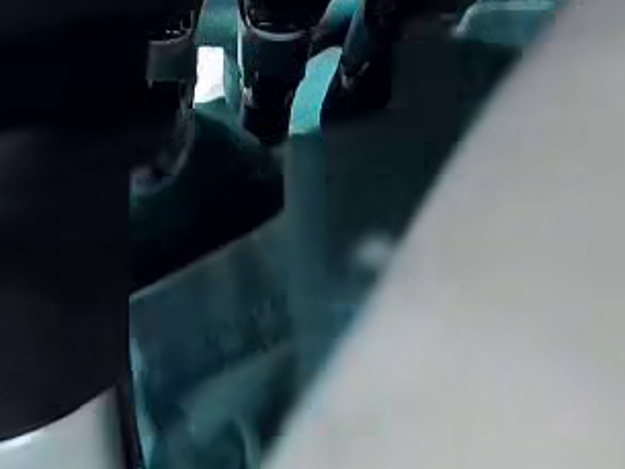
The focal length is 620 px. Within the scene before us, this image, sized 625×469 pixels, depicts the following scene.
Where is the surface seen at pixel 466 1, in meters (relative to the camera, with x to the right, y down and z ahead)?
(0.024, -0.038, 0.114)

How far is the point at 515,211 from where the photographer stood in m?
0.081

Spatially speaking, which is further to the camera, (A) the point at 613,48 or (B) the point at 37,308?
(A) the point at 613,48

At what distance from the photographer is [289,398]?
11.3cm

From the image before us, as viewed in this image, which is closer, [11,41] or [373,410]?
[11,41]

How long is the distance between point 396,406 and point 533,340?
1.6 cm

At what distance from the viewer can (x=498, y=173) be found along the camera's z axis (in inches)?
3.28

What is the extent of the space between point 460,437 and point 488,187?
31mm

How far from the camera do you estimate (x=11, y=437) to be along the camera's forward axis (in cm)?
5.6

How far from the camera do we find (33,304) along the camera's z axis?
0.053 m

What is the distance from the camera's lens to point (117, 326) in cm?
6.4

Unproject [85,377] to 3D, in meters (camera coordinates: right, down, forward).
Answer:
(-0.023, 0.015, 0.060)

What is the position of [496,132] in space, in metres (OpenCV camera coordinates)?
(0.022, -0.013, 0.086)

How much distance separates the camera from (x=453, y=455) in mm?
69

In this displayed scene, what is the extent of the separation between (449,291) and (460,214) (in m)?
0.010

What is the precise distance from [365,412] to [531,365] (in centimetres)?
1.8

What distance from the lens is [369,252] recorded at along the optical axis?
13.7 centimetres

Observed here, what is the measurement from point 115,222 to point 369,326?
36 millimetres

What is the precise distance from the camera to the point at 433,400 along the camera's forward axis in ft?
0.238
